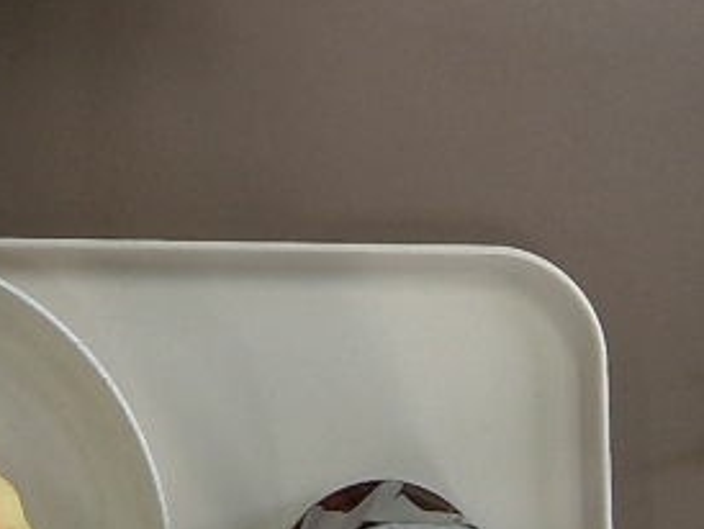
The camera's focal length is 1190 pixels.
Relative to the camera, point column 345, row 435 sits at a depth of 14.3 in.
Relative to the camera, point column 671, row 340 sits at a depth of 14.8 in.
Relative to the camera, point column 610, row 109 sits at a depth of 15.0 in.
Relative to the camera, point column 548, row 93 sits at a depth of 15.0 in.
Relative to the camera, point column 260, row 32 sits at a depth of 14.8 in.
